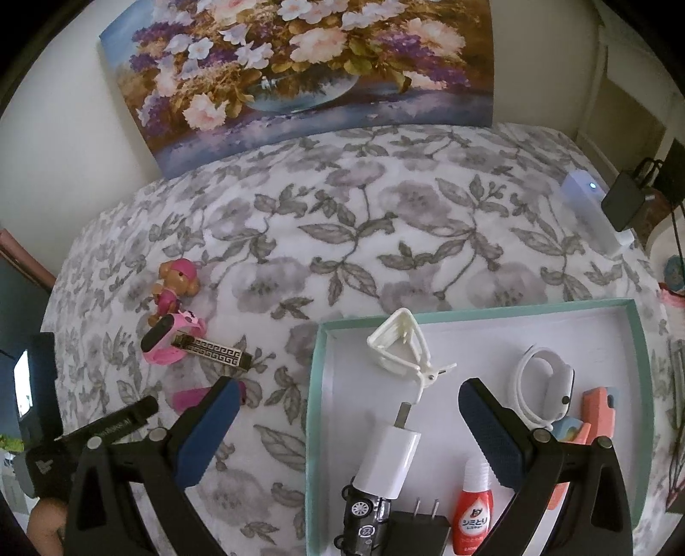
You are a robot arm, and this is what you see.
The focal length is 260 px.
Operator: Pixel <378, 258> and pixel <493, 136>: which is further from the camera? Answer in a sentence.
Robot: Of pixel <378, 258> and pixel <493, 136>, the camera is farther from pixel <493, 136>.
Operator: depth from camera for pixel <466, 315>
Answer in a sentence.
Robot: The distance from the camera to pixel <466, 315> is 0.171 meters.
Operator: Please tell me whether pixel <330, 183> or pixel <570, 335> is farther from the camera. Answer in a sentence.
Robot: For pixel <330, 183> versus pixel <570, 335>, the deeper object is pixel <330, 183>.
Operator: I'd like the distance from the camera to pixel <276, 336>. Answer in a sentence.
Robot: In camera coordinates, pixel <276, 336> has a depth of 0.218 meters.
